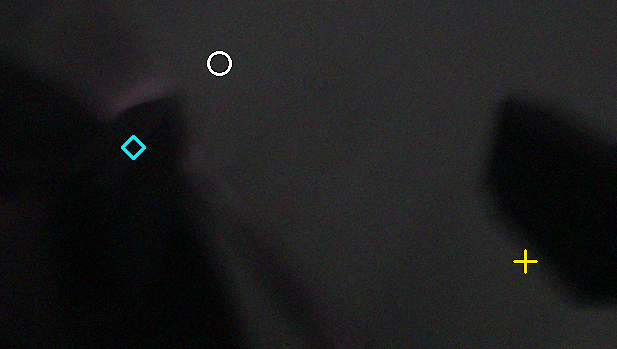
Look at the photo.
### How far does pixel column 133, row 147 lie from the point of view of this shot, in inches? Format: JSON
{"answer_in": 3.2}

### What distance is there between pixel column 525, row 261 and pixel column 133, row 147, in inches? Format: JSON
{"answer_in": 5.4}

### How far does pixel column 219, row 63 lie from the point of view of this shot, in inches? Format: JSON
{"answer_in": 5.8}

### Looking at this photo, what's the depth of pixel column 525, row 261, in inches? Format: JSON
{"answer_in": 6.1}

